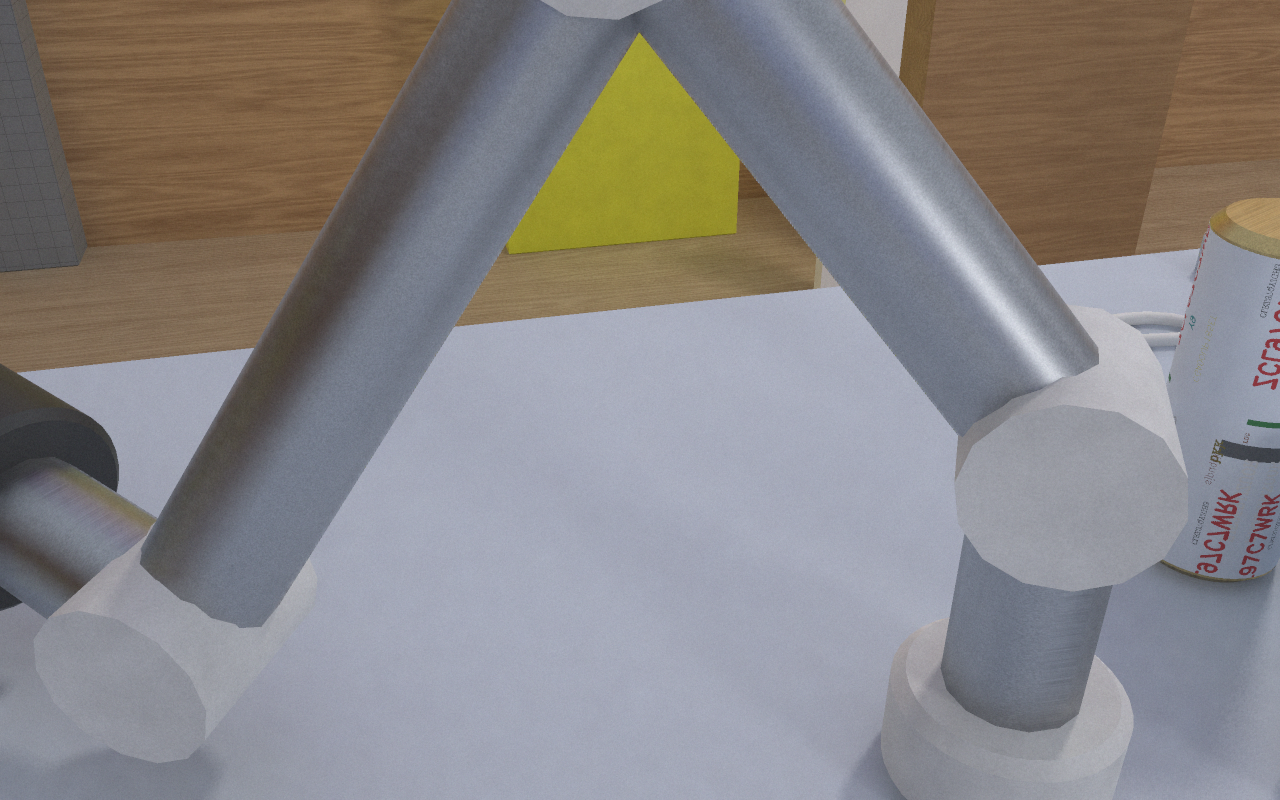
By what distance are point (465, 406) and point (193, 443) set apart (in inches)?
4.78

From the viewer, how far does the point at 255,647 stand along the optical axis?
1.025 ft

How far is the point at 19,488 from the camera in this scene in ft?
1.085

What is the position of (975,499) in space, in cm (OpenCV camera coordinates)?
(8.0, 2.4, 27.3)

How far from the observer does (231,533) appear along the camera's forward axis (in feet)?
0.954

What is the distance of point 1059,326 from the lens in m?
0.268

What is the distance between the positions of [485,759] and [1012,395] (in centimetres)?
19.3

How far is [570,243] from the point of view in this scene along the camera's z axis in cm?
266.0

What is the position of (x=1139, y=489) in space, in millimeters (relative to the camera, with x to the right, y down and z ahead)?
(114, 20, 260)

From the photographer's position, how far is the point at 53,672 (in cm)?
30.4

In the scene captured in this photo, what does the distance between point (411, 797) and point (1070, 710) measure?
19.0 centimetres

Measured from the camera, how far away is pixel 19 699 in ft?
1.218

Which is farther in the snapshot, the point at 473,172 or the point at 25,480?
the point at 25,480

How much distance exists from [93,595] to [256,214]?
2.594 m

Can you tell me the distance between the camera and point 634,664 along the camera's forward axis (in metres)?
0.386

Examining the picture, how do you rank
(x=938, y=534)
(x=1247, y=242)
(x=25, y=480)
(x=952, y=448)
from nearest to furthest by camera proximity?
(x=25, y=480) < (x=1247, y=242) < (x=938, y=534) < (x=952, y=448)

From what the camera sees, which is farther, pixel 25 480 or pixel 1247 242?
pixel 1247 242

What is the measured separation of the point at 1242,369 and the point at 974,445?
0.171 metres

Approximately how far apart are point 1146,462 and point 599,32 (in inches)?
6.12

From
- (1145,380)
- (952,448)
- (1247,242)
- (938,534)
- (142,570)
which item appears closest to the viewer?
(1145,380)

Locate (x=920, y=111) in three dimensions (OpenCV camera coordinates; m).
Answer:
(0.065, -0.066, 0.262)

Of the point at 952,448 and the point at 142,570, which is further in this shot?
the point at 952,448

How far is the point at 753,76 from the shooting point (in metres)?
0.248
